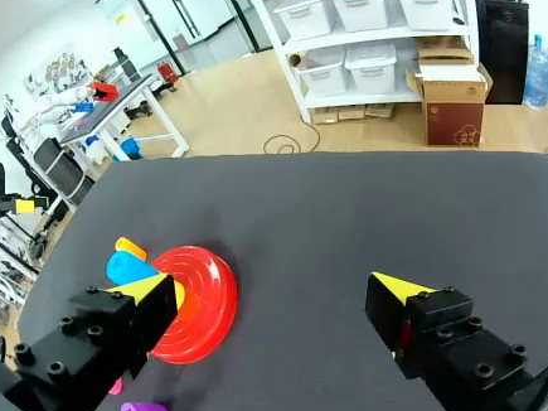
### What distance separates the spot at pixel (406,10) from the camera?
93.0 cm

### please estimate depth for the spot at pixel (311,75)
154.8 cm

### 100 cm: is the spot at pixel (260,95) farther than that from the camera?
yes

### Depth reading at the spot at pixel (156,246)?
44.4 cm

